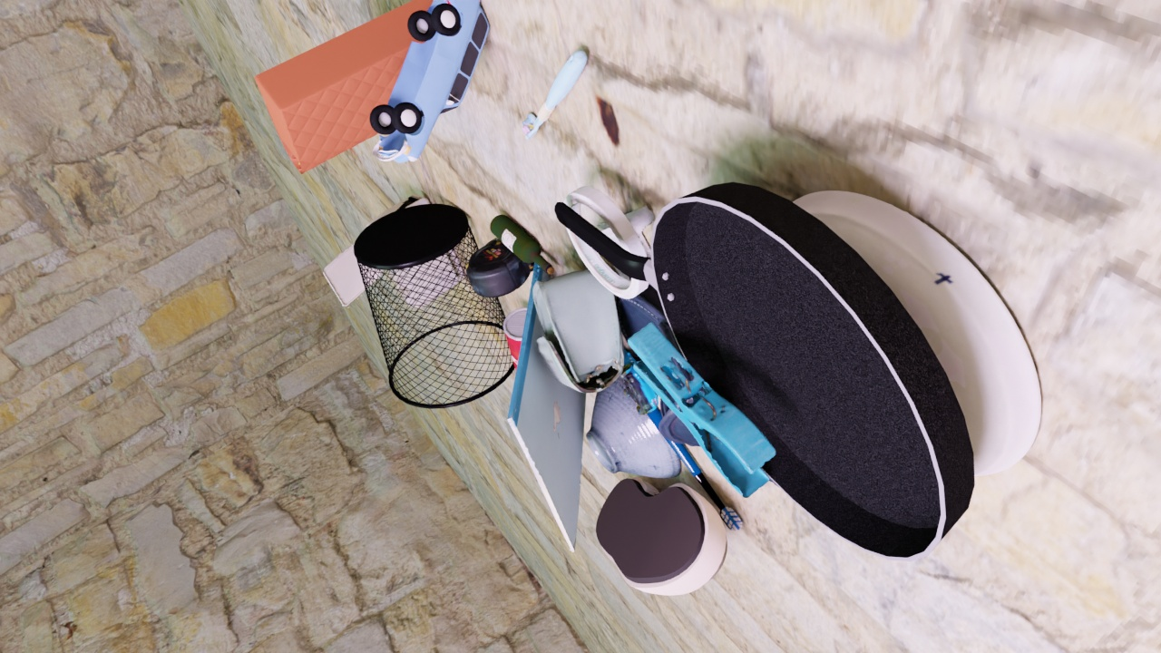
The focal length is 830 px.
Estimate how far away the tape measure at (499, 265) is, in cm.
91.5
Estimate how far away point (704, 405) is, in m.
0.51
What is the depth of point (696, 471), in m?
0.82
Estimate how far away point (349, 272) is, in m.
1.13
